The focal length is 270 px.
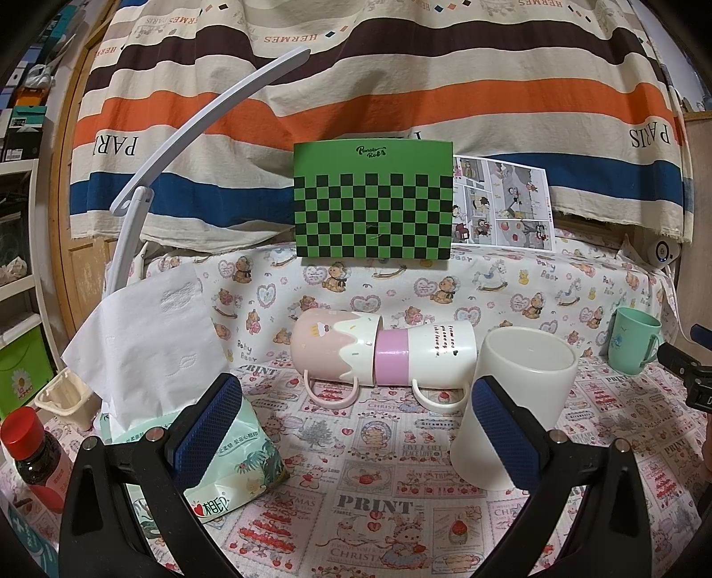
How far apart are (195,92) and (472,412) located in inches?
20.08

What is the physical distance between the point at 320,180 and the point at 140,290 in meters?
0.209

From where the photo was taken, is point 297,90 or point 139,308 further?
point 297,90

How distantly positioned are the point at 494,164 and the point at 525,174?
6.4 centimetres

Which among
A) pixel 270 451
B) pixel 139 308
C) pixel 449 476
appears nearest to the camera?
pixel 139 308

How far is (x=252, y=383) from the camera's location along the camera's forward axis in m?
0.311

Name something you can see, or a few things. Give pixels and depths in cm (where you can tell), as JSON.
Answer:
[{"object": "green checkered box", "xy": [374, 199], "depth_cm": 27.3}, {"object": "pink mug", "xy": [334, 351], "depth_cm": 27.2}, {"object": "pink band", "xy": [392, 358]}, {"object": "red-capped bottle", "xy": [36, 458]}, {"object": "tissue pack", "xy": [223, 458], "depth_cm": 13.6}, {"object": "tall white cup", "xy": [516, 400]}]

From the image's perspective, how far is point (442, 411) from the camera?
0.810ft

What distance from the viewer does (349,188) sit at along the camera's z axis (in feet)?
0.892

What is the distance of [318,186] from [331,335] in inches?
6.22

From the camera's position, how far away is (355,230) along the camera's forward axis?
288 mm

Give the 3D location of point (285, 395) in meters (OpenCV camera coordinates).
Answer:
(-0.076, 0.109, 0.284)

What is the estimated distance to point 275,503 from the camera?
15.1cm

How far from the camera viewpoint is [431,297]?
0.323 meters

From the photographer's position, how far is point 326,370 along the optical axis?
27.8cm

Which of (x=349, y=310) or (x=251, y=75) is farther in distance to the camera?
(x=349, y=310)

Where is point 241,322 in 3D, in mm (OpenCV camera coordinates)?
(-158, 36, 362)

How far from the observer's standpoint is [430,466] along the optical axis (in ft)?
0.611
